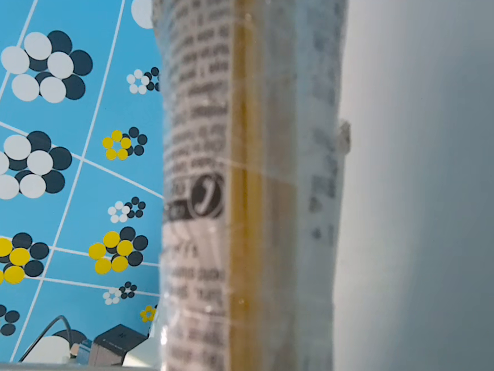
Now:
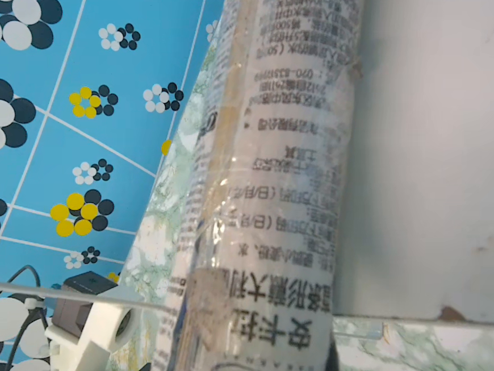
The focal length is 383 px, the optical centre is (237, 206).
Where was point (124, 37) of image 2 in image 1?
[150, 80]
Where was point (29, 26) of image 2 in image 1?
[63, 80]
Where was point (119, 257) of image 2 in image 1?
[154, 291]
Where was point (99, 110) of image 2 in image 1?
[130, 151]
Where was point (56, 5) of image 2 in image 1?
[87, 58]
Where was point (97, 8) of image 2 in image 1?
[124, 56]
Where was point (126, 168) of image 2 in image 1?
[157, 204]
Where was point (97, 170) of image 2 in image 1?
[130, 207]
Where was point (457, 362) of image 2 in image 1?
out of view
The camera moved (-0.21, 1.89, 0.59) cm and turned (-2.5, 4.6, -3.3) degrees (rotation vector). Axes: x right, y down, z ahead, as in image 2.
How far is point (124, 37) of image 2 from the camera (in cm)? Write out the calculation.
In image 1: (150, 80)
Lens distortion: small, but non-square pixels can throw off triangulation
Depth ≈ 59.9 cm
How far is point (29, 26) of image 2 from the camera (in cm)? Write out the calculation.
In image 1: (63, 80)
Lens distortion: small, but non-square pixels can throw off triangulation
Depth ≈ 53.0 cm
